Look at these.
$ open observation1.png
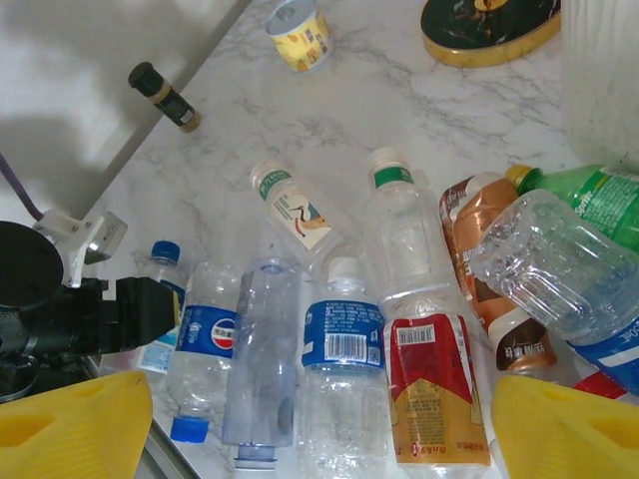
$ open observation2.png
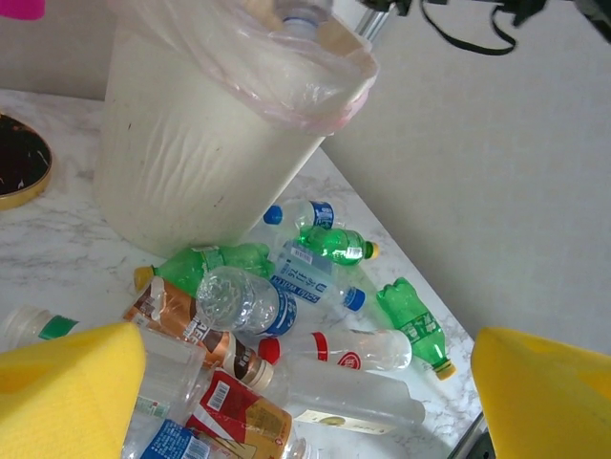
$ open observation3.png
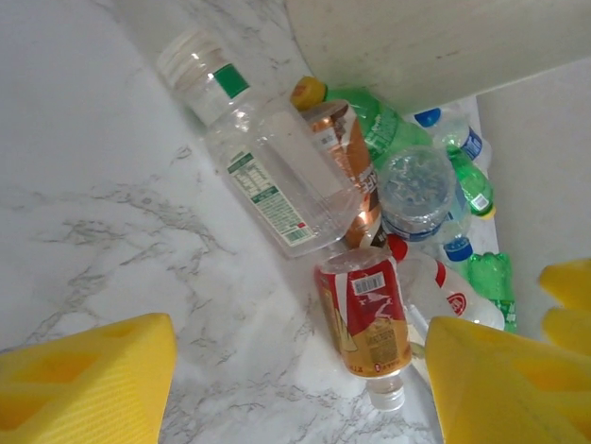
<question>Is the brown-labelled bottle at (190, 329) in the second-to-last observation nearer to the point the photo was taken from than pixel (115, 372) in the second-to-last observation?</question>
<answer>No</answer>
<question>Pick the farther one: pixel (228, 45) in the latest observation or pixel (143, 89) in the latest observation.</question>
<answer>pixel (228, 45) in the latest observation</answer>
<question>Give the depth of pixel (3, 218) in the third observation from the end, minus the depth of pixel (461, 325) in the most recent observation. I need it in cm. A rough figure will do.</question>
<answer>51</answer>
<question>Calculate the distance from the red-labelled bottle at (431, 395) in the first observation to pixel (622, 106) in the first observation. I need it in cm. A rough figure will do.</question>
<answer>21</answer>
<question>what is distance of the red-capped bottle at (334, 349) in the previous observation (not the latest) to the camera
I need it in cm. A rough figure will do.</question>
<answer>45</answer>
